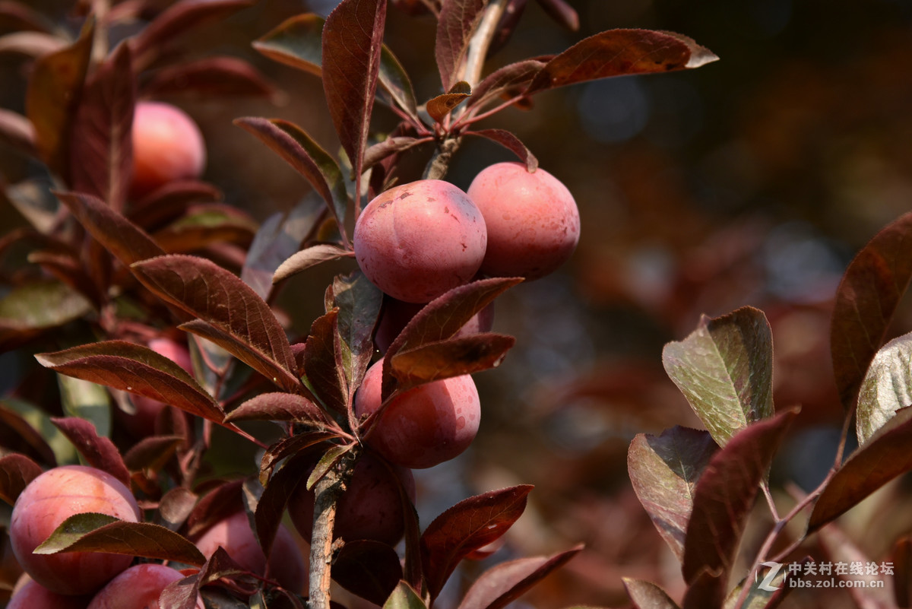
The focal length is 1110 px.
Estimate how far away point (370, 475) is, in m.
0.262
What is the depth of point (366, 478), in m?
0.262
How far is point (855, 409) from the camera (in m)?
0.258
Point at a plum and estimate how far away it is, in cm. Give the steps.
Pixel: (419, 239)
Endpoints: (355, 256), (483, 223)
Span in the image = sqrt((483 - 355)^2 + (256 - 223)^2) = 132 px
Physical span ≈ 3.0 cm
Depth = focal length * physical span / span in the image = 1110 * 3.0 / 132 = 25.2 cm
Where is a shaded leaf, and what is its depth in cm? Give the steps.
Pixel: (620, 56)
Endpoints: (533, 80), (707, 49)
Span in the image = sqrt((707 - 533)^2 + (80 - 49)^2) = 177 px
Physical span ≈ 4.4 cm
Depth = focal length * physical span / span in the image = 1110 * 4.4 / 177 = 27.6 cm
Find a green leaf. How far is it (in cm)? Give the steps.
Pixel: (726, 370)
Endpoints: (722, 445), (729, 314)
Span in the image = sqrt((729 - 722)^2 + (445 - 314)^2) = 131 px
Physical span ≈ 3.2 cm
Depth = focal length * physical span / span in the image = 1110 * 3.2 / 131 = 27.1 cm
